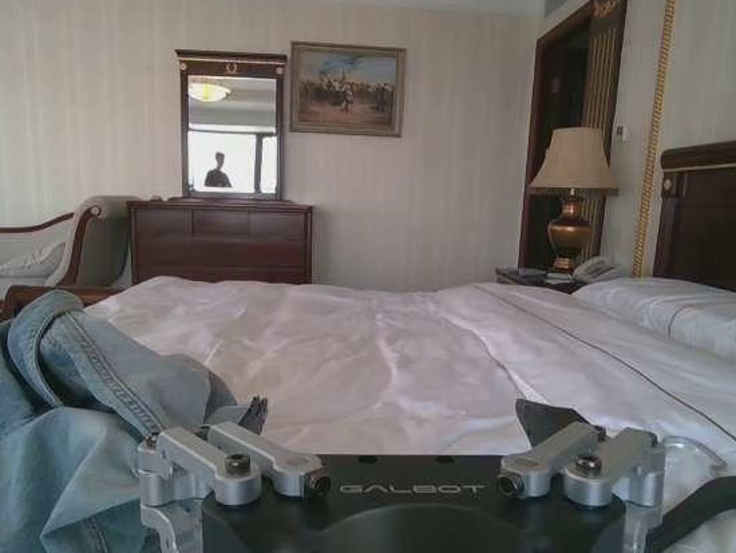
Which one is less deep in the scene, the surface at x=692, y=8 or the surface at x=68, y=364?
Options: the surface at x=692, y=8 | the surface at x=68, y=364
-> the surface at x=68, y=364
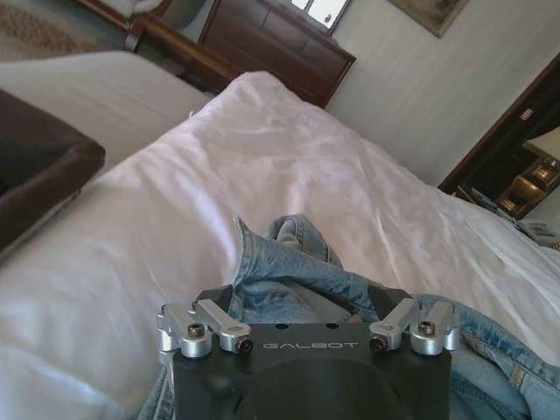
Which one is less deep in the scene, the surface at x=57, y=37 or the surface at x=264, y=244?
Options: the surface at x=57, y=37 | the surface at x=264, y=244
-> the surface at x=264, y=244
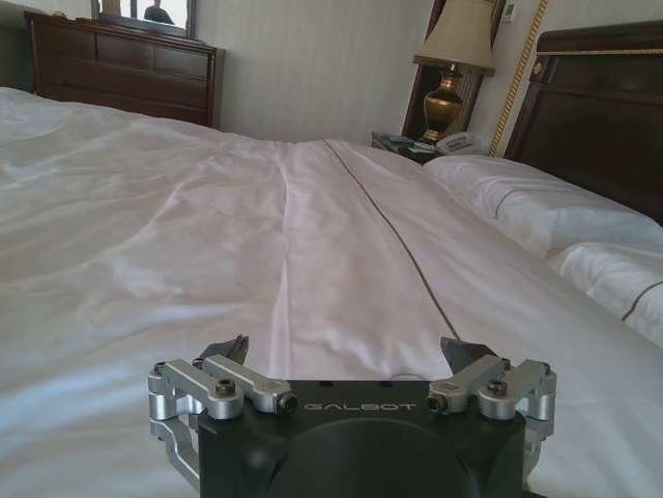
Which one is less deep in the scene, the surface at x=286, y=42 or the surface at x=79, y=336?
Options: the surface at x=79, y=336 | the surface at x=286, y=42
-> the surface at x=79, y=336
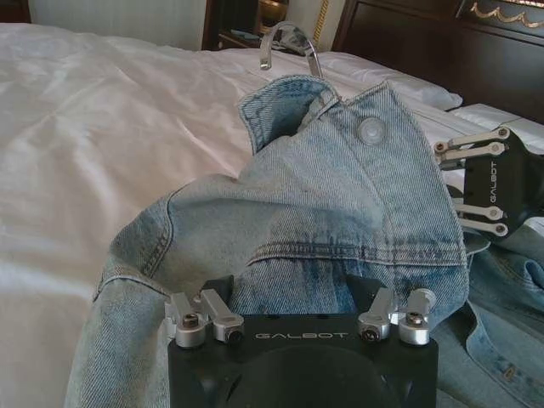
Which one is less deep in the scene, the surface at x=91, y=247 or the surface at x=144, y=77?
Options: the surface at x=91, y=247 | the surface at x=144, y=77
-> the surface at x=91, y=247
